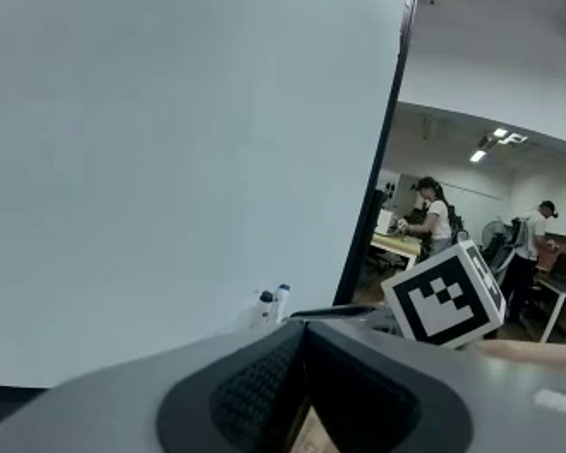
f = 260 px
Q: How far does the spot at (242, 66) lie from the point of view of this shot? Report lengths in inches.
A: 9.7 in.
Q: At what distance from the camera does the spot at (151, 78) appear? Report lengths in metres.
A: 0.203 m.
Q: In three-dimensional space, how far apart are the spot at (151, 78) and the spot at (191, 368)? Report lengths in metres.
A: 0.241 m.
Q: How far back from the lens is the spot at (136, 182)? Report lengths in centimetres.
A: 22.9 cm.
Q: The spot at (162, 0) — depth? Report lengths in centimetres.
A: 17.8 cm.
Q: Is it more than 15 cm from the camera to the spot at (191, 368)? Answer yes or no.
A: No.
